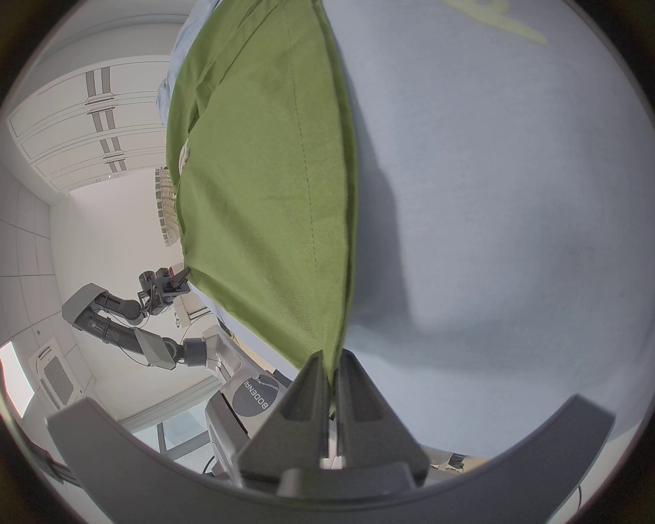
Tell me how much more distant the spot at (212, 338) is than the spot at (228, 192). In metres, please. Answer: 0.280
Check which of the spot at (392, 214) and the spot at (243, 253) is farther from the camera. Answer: spot at (243, 253)
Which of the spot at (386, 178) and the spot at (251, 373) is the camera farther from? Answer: spot at (251, 373)
